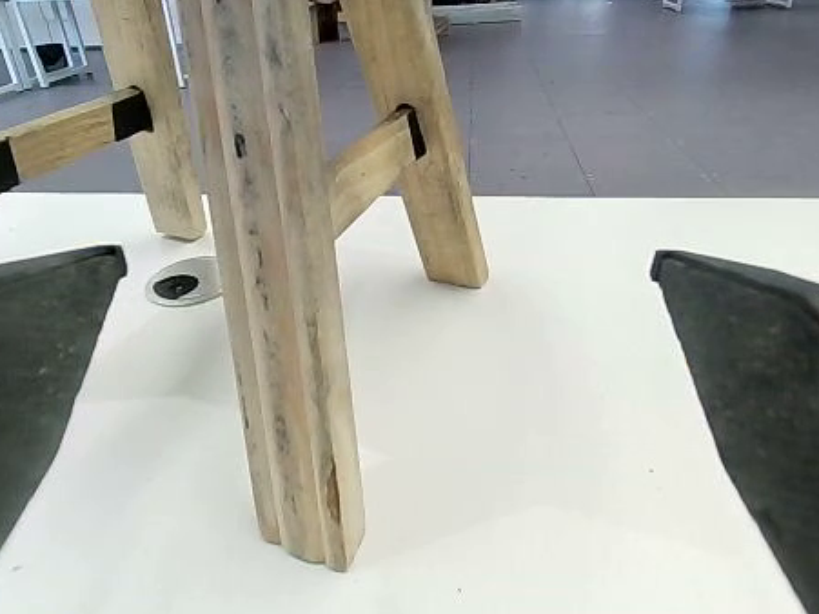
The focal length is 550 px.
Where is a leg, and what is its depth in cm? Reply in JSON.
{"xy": [387, 15], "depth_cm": 25.8}
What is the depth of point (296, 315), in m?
0.158
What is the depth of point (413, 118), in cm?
26.9
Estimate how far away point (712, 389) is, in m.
0.082
